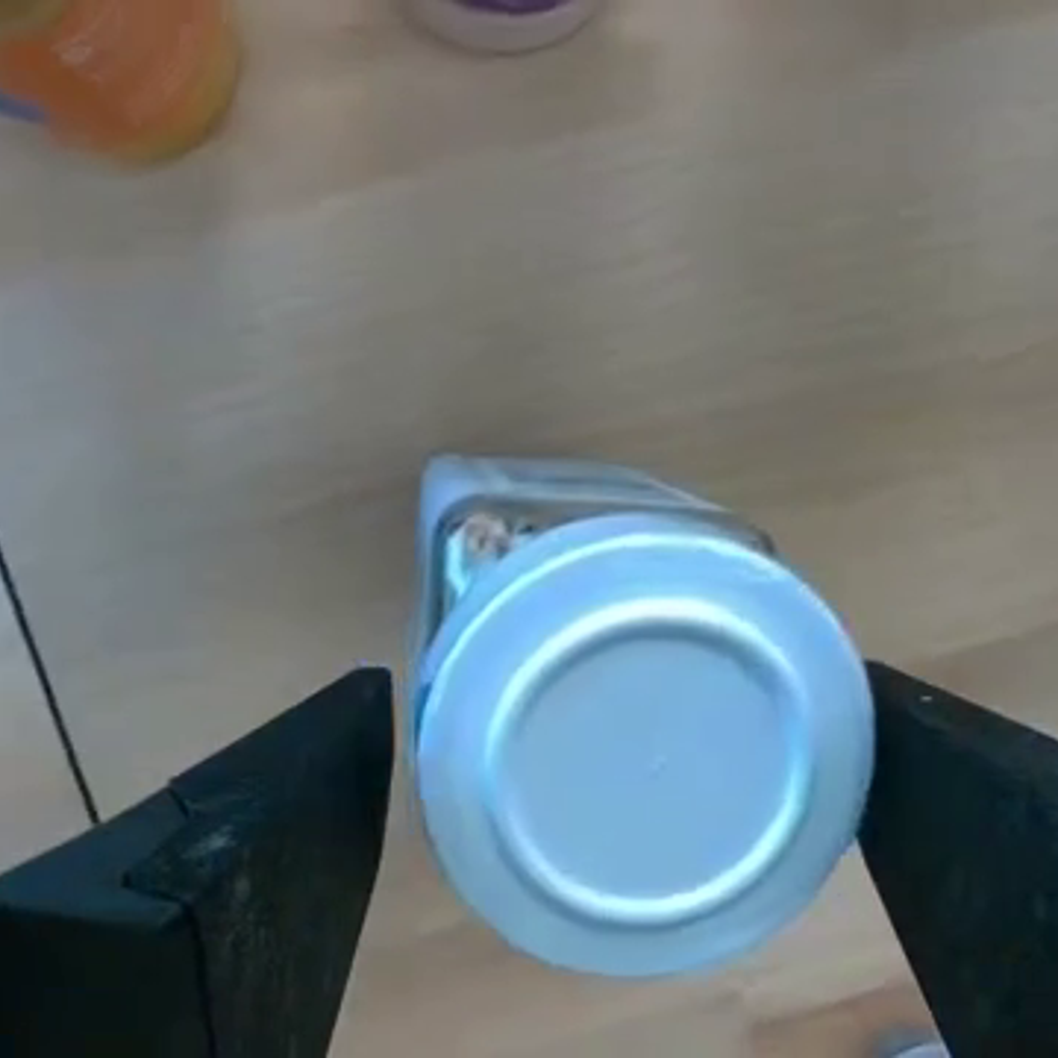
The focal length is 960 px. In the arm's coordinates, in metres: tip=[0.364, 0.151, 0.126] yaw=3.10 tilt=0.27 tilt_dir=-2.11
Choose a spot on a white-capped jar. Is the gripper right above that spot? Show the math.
White-capped jar: at (642, 745)
Going straight down, the gripper lands at: (602, 702)
Error right in the picture ≈ -0.001 m
Error up in the picture ≈ 0.003 m
Picture right, in the arm's axes = (cos(yaw), sin(yaw)) = (cos(3.10), sin(3.10)) = (-0.999, 0.042)
Picture up, in the arm's axes = (-sin(yaw), cos(yaw)) = (-0.042, -0.999)
Move = error right × picture right + error up × picture up = -0.001 × (-0.999, 0.042) + 0.003 × (-0.042, -0.999) = (0.001, -0.003) m
Goal = tip + move = (0.364, 0.151) + (0.001, -0.003) = (0.365, 0.148) m
Length of the move = √(0.001² + (-0.003)²) = 0.003 m
Lined up (within 0.02 m)? 0.003 < 0.02, so yes
